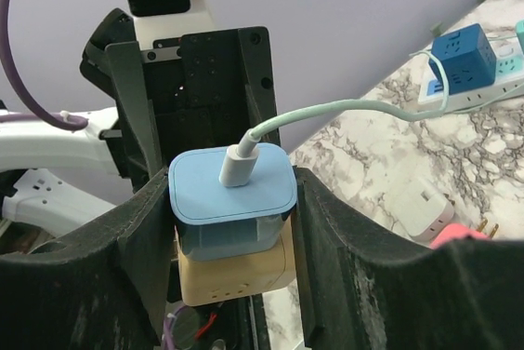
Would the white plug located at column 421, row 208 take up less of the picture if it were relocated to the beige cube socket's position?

no

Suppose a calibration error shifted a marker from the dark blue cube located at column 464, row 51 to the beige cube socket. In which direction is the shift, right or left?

left

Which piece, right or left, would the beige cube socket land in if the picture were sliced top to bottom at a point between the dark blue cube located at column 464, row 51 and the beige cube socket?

left

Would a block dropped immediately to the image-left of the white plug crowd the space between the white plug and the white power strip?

no

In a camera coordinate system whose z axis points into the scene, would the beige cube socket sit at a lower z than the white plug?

yes

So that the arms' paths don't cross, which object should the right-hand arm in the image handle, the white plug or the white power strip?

the white power strip

